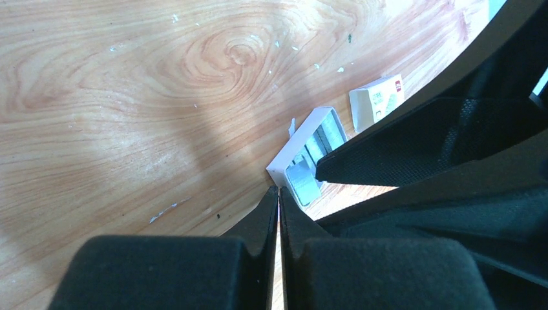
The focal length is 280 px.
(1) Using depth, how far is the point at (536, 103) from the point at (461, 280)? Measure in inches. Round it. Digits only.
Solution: 4
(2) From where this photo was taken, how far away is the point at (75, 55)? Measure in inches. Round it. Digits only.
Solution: 4
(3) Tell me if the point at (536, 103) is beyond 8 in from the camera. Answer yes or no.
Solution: No
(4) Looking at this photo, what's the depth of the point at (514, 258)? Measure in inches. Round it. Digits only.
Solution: 3
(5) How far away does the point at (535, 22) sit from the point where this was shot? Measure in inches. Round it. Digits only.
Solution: 3
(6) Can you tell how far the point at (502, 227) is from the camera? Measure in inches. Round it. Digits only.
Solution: 3
